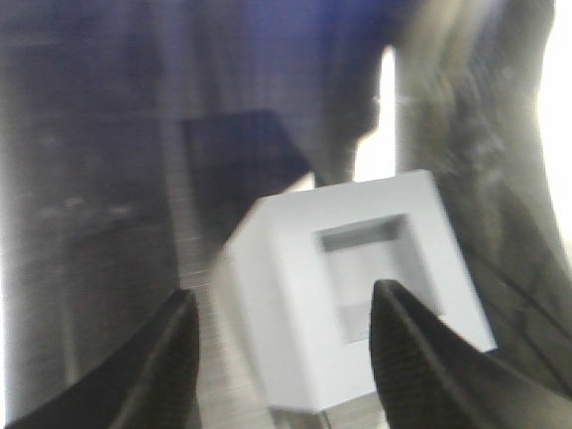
Of the spot at (396, 275) and the spot at (343, 376), the one in front from the camera's view is the spot at (343, 376).
In this image, the depth of the spot at (61, 134) is roughly 10.9 inches.
The distance separating the spot at (396, 275) and the spot at (343, 376) is roughly 2.4 inches.
The distance from the camera to the spot at (153, 107) minus the distance to the spot at (263, 407) comes out to 1.6 inches.
The spot at (417, 194) appears at a camera distance of 9.4 inches.
From the look of it, the spot at (262, 139) is 12.3 inches from the camera.
The estimated distance from the spot at (262, 139) to the spot at (263, 407) is 6.2 inches.
